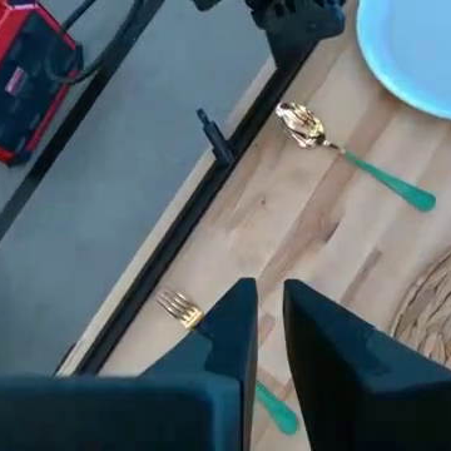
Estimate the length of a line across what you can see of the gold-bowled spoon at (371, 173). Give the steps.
Actual size ≈ 20.6 cm
Opposite edges: (275, 107), (425, 211)
Size in pixels = √((425 − 275)² + (211 − 107)²) = 183 px
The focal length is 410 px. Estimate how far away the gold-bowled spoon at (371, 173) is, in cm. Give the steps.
Depth = focal length × actual size / size in pixels = 410 × 20.6 / 183 = 46.2 cm
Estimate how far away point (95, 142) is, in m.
1.560
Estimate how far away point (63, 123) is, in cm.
161.5
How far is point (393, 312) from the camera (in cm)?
41.8
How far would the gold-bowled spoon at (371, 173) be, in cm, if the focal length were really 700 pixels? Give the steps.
Depth = focal length × actual size / size in pixels = 700 × 20.6 / 183 = 78.8 cm
